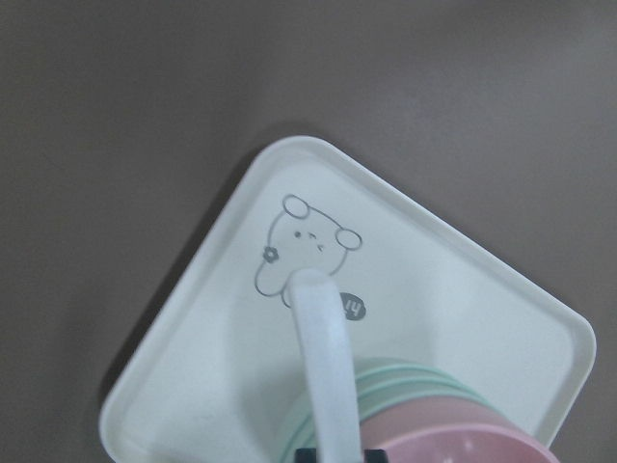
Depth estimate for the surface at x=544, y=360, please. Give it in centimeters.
approximately 35 centimeters

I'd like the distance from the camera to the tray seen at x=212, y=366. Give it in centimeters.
approximately 27 centimeters

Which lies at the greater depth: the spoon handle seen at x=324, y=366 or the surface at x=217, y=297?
the surface at x=217, y=297

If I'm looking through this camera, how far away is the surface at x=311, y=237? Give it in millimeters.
approximately 280 millimeters

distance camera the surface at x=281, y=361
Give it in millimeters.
approximately 282 millimeters

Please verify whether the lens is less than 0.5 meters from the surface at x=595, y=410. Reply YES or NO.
YES

